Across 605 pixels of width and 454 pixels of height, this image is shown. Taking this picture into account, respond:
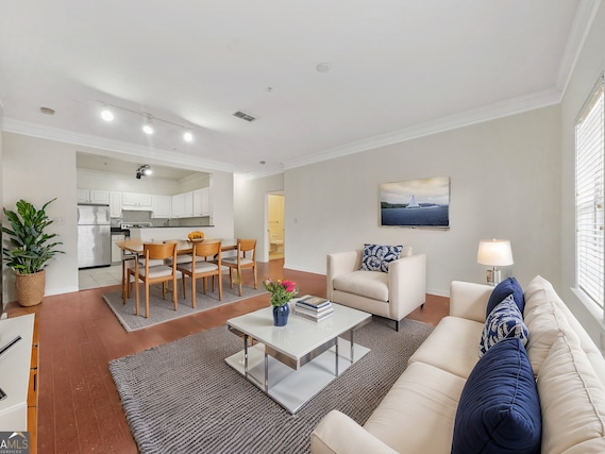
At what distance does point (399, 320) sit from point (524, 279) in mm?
1832

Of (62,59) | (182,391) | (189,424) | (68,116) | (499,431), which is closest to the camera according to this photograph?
(499,431)

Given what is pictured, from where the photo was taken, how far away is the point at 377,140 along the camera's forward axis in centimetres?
431

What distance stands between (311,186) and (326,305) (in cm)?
371

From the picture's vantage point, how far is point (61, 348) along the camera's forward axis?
7.48ft

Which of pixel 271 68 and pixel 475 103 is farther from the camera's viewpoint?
pixel 475 103

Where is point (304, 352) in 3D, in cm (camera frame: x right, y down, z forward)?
(1, 74, 151)

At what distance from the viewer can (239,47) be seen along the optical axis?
2.13 meters

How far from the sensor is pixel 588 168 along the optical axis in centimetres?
206

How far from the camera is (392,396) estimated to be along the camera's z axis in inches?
45.2

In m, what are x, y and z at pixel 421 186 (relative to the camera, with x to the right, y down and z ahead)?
(1.78, -0.61, 3.84)

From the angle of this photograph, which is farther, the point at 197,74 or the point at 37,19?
the point at 197,74

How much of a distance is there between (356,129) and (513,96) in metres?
1.89

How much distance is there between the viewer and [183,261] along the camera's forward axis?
4.33m

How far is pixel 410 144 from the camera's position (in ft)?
13.0

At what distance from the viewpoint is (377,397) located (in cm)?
168

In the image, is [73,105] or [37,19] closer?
[37,19]

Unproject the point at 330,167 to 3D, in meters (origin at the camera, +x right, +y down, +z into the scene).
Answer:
(0.54, -1.18, 5.08)

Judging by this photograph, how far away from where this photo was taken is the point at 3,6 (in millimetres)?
1747

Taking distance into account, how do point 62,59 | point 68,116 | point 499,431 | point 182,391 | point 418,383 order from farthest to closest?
point 68,116 → point 62,59 → point 182,391 → point 418,383 → point 499,431

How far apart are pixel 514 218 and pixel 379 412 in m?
3.22

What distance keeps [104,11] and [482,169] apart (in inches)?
162

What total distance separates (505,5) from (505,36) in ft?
1.16
